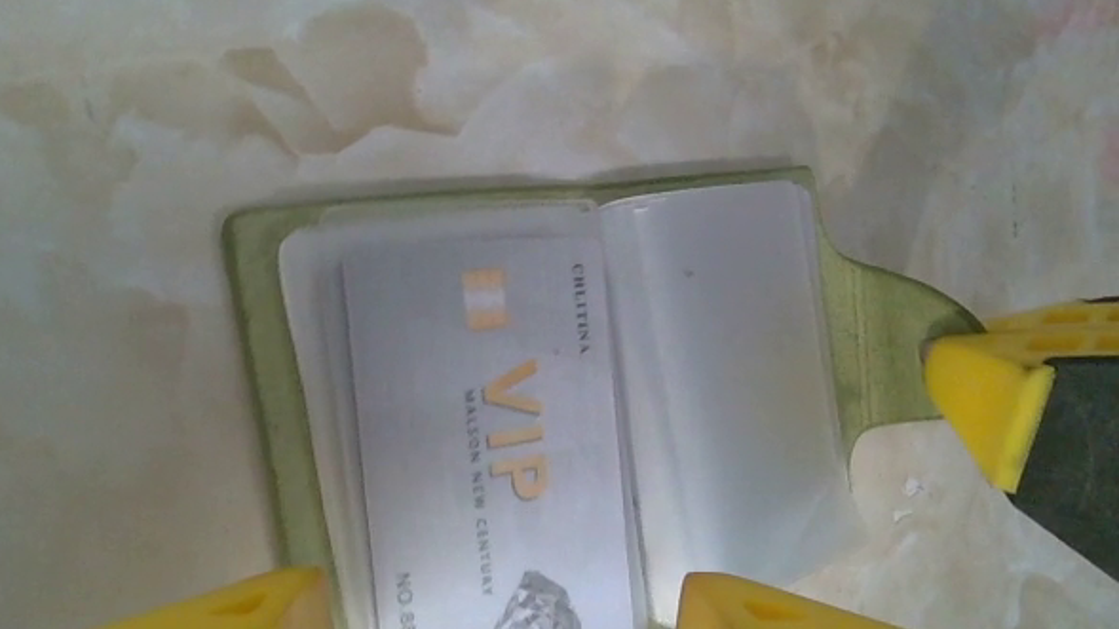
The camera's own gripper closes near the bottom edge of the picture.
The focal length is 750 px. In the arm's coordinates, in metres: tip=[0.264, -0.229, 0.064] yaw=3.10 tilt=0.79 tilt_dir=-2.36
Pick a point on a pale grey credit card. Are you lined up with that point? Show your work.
Pale grey credit card: pixel (483, 464)
Going straight down, the gripper lands at: (362, 552)
Gap right in the image ≈ 0.023 m
Gap up in the image ≈ 0.014 m
Image right, in the arm's axes = (cos(yaw), sin(yaw)) = (cos(3.10), sin(3.10)) = (-0.999, 0.042)
Image up, in the arm's axes = (-sin(yaw), cos(yaw)) = (-0.042, -0.999)
Move = gap right · image right + gap up · image up = 0.023 · (-0.999, 0.042) + 0.014 · (-0.042, -0.999) = (-0.024, -0.013) m
New position = tip + move = (0.264, -0.229) + (-0.024, -0.013) = (0.240, -0.242) m
Distance to move = √((-0.024)² + (-0.013)²) = 0.027 m
Lined up (within 0.02 m)? 0.027 ≥ 0.02, so no
